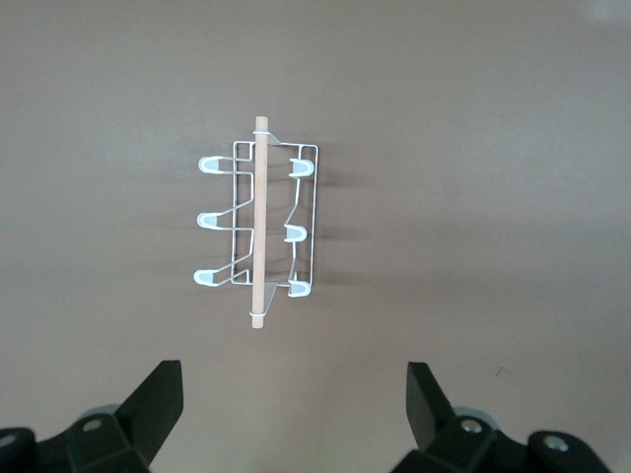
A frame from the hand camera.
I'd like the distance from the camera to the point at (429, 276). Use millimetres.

635 mm.

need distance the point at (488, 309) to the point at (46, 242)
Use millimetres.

745 mm.

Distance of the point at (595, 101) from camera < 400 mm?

No.

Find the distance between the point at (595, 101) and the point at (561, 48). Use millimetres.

98 mm.

